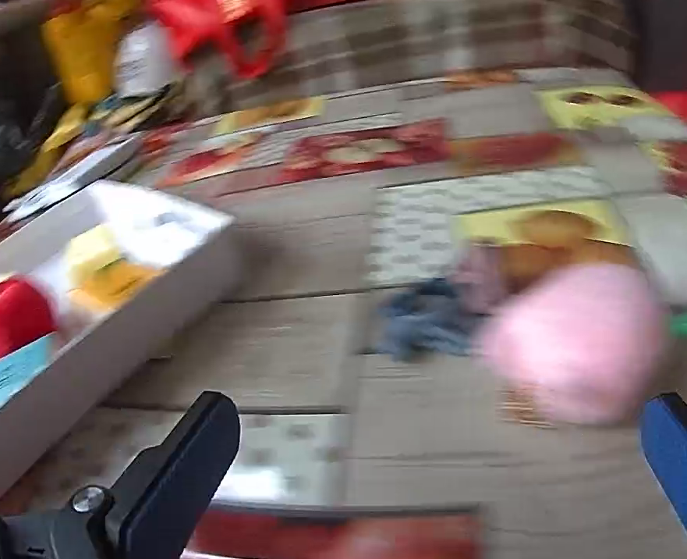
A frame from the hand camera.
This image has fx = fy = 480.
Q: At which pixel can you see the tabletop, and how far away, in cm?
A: <571, 516>, 13.3 centimetres
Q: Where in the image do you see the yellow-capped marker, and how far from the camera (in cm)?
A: This photo doesn't show any yellow-capped marker.
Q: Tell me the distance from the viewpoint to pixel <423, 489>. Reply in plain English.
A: The depth is 16.0 centimetres.
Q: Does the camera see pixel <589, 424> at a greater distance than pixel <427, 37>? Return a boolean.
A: False
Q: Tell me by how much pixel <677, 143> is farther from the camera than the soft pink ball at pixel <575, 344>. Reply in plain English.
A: About 16.8 centimetres further away.
